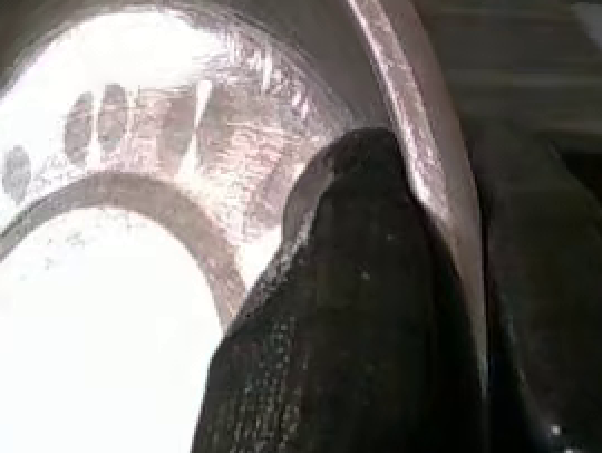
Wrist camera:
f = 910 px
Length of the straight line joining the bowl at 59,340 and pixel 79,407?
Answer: They're about 0.013 meters apart.
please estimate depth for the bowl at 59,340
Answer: Roughly 0.161 meters.
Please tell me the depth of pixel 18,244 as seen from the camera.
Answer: Somewhere near 0.174 meters.
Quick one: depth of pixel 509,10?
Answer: 0.786 meters from the camera.
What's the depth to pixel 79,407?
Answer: Close to 0.154 meters.
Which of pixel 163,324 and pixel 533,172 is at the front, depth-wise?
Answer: Closer: pixel 533,172
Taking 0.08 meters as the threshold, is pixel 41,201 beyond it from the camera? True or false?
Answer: True.
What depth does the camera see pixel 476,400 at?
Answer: 0.071 meters from the camera.
